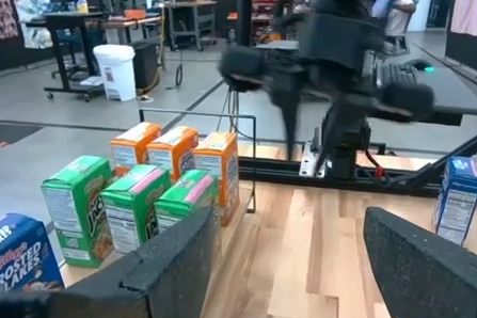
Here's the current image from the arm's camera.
Suppose two copies of the blue cereal box @ (3, 260) slid sideways at the same speed in opposite directions. Which way, left or right, is the one that exits the photo first going?
a: left b: right

a

Moving the blue cereal box @ (3, 260) the greatest distance sideways to touch a side border, which border, left or right, would it touch?
a: left b: right

b

